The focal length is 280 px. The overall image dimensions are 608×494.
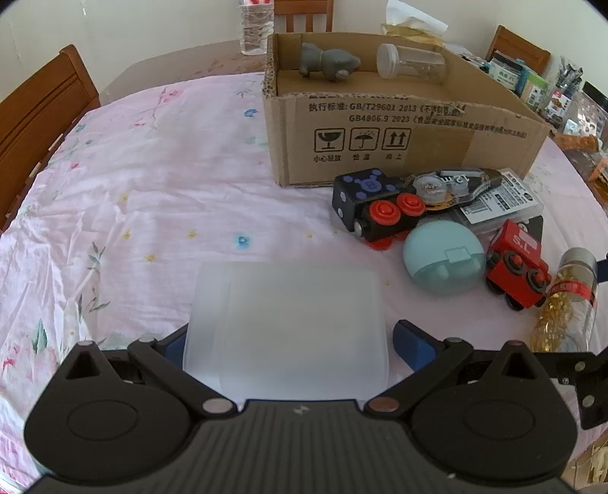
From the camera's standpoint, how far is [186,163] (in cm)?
22.7

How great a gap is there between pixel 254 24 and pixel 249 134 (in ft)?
1.029

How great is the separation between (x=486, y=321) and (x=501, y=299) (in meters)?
0.024

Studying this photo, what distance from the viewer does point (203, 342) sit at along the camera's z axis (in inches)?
4.58

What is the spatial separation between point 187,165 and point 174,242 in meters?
0.083

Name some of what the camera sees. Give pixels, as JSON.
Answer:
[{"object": "bench", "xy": [81, 79]}, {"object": "frosted plastic box", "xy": [287, 326]}]

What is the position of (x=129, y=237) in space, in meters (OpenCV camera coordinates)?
(-0.127, -0.014, 0.182)

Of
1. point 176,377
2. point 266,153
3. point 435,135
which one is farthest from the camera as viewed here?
point 266,153

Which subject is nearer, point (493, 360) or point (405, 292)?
point (493, 360)

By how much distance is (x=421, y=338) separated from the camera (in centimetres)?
10.6

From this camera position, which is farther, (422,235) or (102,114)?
(102,114)

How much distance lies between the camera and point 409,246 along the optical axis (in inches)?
6.42

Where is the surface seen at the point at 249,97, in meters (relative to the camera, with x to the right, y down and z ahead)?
(-0.063, -0.193, 0.303)

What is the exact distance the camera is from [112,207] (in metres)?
0.198

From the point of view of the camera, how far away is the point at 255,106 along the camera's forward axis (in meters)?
0.287

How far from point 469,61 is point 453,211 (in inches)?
23.28

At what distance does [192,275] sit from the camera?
16.9 centimetres

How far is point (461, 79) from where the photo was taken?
0.904 ft
